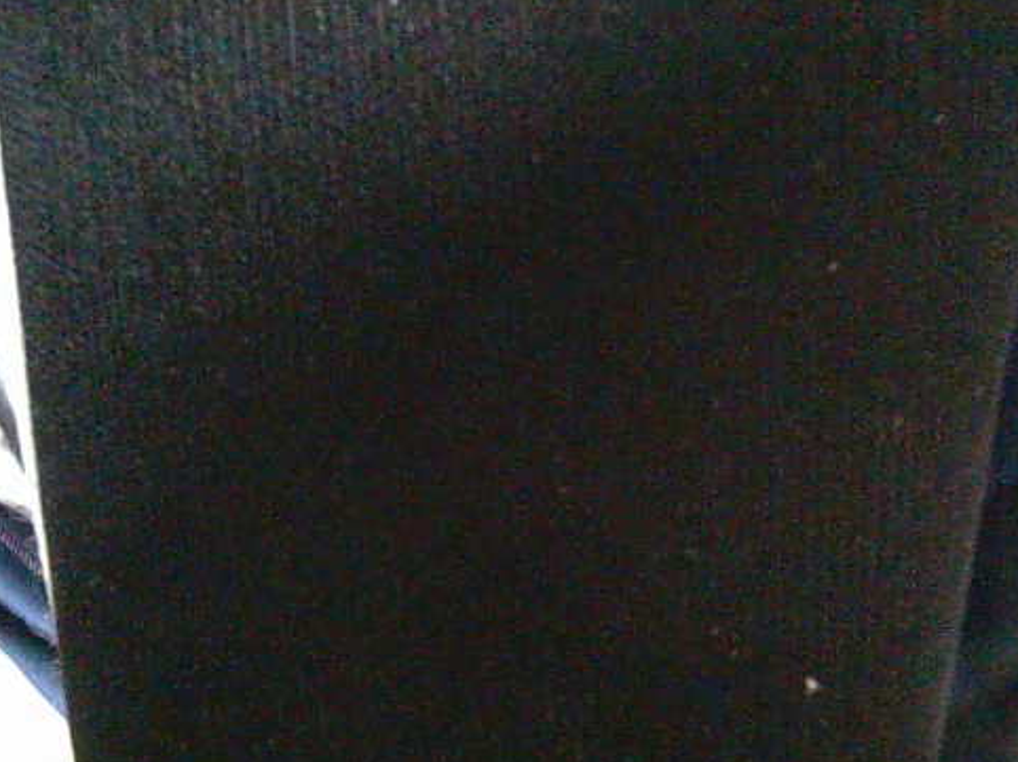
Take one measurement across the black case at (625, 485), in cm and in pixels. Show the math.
Actual size ≈ 6.2 cm
Opposite edges: (41, 485), (981, 485)
Size in the image = 981 − 41 = 940 px
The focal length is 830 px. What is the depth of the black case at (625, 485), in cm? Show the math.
Distance = focal length × actual size ÷ size in the image = 830 × 6.2 ÷ 940 = 5.5 cm
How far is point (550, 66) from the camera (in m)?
0.048
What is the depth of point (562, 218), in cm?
5.0
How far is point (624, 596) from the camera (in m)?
0.055
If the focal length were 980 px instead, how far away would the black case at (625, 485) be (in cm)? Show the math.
Distance = focal length × actual size ÷ size in the image = 980 × 6.2 ÷ 940 = 6.5 cm
